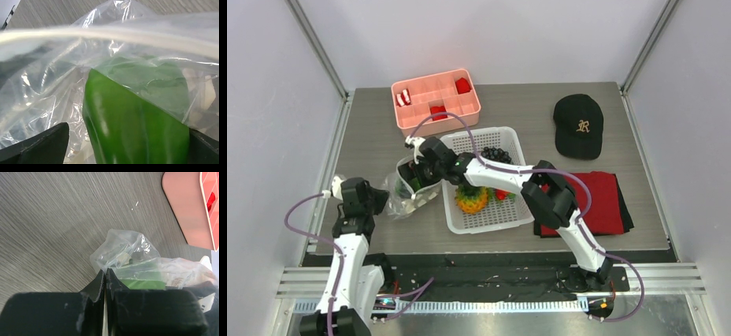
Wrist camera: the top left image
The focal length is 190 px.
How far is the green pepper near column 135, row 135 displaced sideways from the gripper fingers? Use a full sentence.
To be in line with the green pepper near column 135, row 135, the fingertips should slide 0.8 cm to the right.
